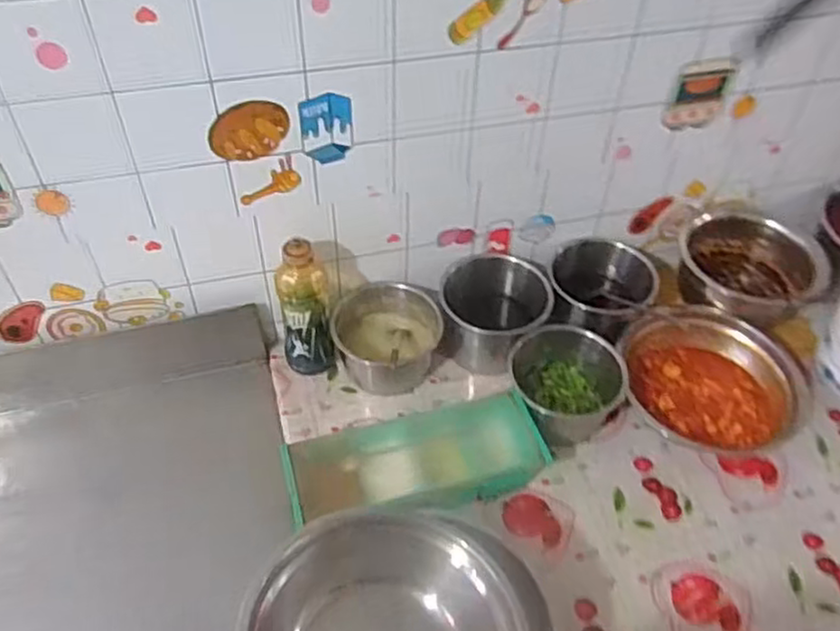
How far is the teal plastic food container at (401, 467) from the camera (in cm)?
86.1
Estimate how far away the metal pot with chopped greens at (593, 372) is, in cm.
95.4
